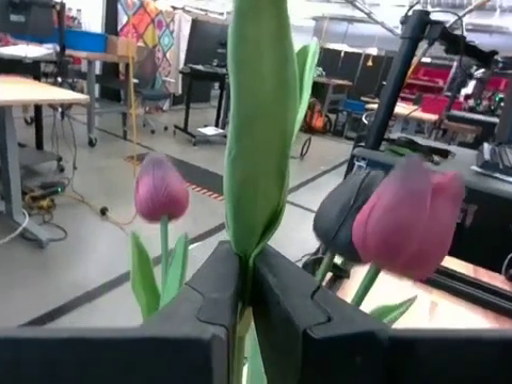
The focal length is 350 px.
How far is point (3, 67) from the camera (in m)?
2.510
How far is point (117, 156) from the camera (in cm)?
373.7
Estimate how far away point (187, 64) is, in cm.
451.8
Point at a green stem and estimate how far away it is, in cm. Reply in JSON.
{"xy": [373, 271], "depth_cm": 14.0}
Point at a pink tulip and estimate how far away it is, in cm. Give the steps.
Pixel: (162, 195)
Endpoints: (136, 188), (186, 188)
Size in the image = 186 - 136 = 50 px
Physical size ≈ 3.2 cm
Distance = focal length * physical size / size in the image = 350 * 3.2 / 50 = 22.4 cm
